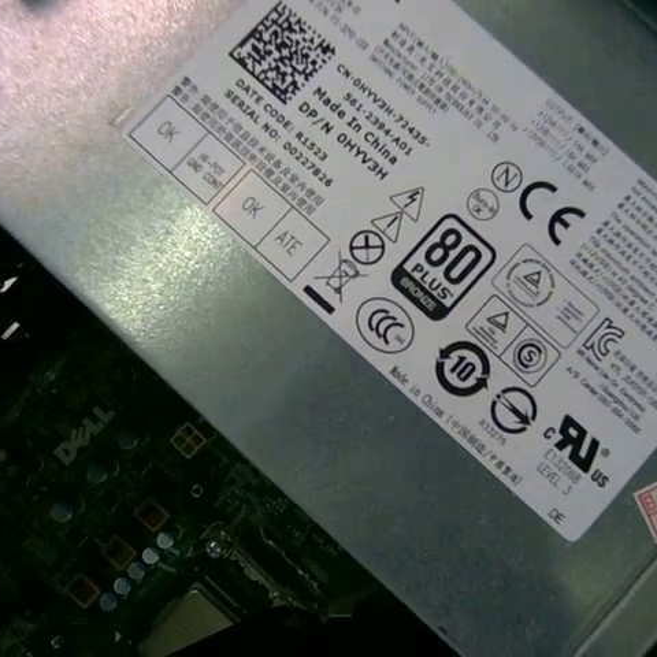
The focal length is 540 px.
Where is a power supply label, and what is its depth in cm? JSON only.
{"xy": [464, 229], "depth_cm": 6.9}
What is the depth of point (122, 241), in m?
0.067
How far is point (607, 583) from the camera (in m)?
0.067
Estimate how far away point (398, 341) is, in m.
0.067
